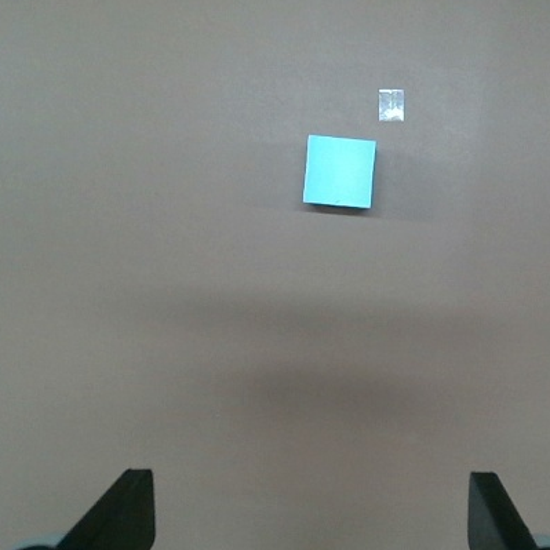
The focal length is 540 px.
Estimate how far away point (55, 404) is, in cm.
58.5
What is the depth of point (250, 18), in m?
0.51
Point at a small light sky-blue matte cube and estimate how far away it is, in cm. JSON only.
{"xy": [338, 178], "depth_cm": 49.3}
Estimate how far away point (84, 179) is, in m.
0.54
